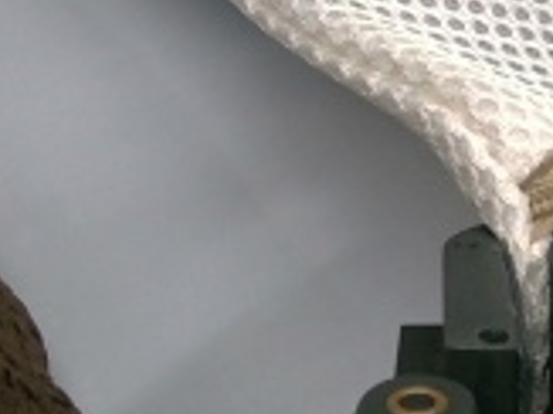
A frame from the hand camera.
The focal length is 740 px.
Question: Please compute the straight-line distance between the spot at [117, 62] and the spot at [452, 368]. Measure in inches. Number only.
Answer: 5.9

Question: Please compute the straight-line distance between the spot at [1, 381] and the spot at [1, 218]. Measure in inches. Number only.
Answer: 3.0

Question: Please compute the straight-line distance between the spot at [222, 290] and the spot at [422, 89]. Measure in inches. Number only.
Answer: 3.0

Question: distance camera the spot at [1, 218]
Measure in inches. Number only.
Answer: 6.9

